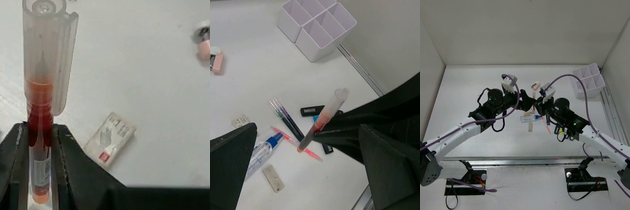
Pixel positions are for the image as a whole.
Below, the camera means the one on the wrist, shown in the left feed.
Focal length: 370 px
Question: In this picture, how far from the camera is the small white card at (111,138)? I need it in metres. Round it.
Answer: 0.38 m

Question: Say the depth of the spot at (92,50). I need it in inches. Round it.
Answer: 17 in

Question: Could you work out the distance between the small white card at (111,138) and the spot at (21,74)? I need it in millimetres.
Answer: 126 mm

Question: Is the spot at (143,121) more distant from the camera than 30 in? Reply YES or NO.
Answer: NO

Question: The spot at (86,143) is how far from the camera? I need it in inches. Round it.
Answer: 15 in

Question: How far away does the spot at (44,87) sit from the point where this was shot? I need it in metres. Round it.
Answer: 0.12 m

